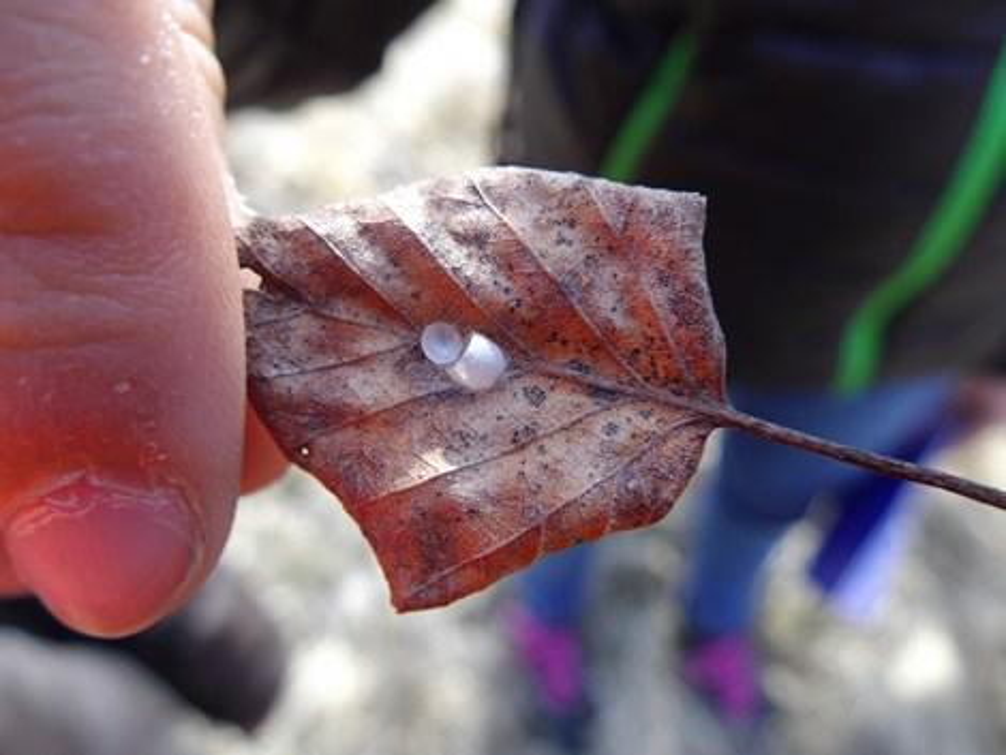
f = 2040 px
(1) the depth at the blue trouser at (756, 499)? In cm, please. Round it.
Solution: About 281 centimetres.
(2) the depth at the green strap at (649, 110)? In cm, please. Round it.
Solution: About 232 centimetres.
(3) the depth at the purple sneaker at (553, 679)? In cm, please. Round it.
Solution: About 310 centimetres.
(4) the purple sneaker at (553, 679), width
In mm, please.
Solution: About 82 millimetres.
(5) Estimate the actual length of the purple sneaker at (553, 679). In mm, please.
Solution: About 241 millimetres.
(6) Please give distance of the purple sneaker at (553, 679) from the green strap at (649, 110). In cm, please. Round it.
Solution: About 110 centimetres.
